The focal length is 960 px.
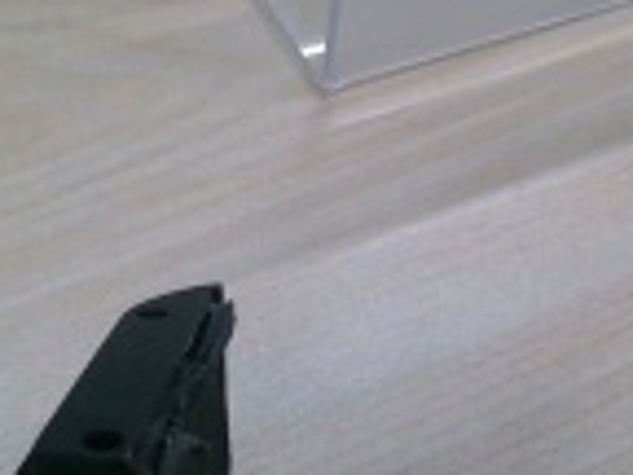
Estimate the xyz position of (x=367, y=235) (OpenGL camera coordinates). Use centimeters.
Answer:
(0.9, 0.0, -16.7)

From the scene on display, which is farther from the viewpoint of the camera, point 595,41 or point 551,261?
point 595,41

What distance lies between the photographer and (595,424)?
0.15 meters

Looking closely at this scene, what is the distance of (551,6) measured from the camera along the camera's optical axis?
19.3 cm

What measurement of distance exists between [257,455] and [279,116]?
6.9cm

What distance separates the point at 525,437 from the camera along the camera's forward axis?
14.5 centimetres

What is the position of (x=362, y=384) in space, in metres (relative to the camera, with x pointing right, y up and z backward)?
(0.007, -0.023, -0.149)

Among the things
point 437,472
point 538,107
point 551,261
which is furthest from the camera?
point 538,107

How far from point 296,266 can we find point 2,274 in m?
0.05

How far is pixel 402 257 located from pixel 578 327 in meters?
0.03

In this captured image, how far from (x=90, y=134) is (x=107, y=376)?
101 millimetres

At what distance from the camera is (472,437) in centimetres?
14.5

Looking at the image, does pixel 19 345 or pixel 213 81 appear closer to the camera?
pixel 19 345

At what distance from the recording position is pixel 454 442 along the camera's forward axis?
5.67 inches

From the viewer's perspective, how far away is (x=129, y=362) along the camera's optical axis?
0.274ft

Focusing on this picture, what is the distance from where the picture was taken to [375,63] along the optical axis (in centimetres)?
18.4

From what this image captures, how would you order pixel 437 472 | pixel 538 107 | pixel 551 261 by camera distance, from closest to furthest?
pixel 437 472 < pixel 551 261 < pixel 538 107

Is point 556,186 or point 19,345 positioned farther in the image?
point 556,186

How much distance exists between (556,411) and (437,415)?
19 mm

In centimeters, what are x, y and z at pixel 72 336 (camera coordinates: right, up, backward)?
(-3.8, -1.6, -15.0)

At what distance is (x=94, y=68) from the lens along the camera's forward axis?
7.28 inches

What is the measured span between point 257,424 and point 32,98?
77 mm

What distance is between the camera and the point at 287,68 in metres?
0.19
